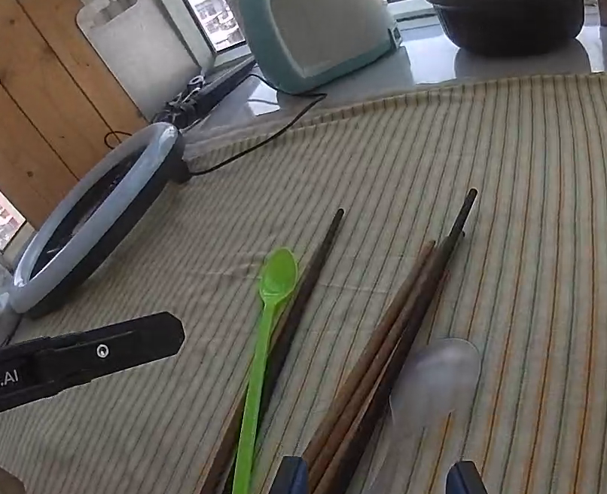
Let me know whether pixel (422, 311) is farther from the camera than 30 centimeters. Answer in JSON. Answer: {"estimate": false}
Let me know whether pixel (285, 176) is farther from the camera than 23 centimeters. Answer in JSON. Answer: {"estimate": true}
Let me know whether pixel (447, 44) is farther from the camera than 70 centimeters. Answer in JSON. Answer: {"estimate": false}
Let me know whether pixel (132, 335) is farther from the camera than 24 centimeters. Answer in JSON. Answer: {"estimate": false}
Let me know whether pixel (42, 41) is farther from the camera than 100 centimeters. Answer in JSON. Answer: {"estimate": false}
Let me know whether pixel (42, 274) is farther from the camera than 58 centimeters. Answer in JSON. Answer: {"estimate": false}
